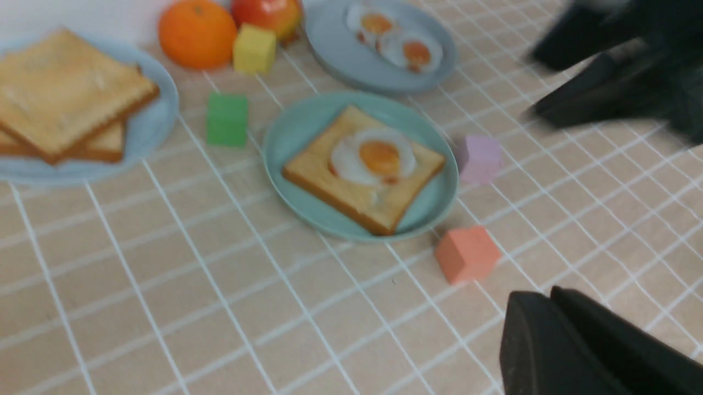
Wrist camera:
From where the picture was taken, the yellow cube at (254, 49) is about 20.1 in away.
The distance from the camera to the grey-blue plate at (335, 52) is 23.1 in.
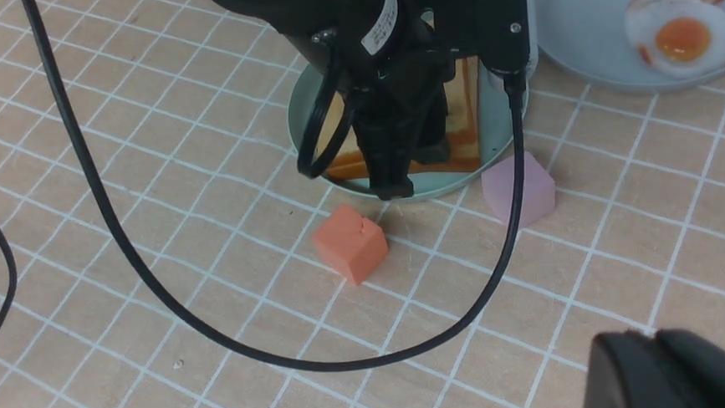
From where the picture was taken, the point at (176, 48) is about 27.6 in away.
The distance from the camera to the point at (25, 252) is 23.7 in.
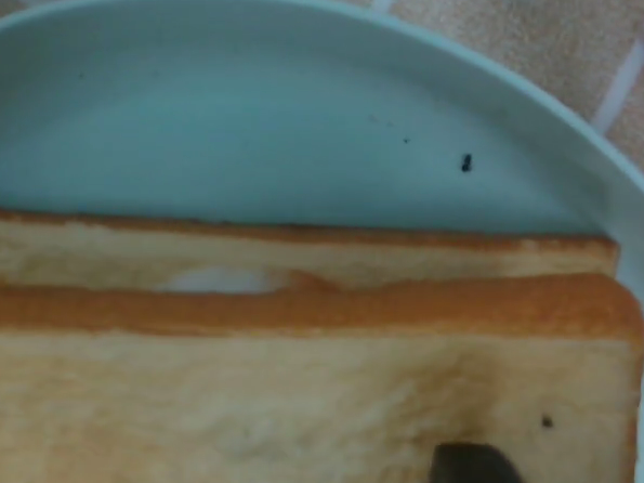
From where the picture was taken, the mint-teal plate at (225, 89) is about 6.8 in away.
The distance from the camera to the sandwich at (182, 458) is 5.2 in.
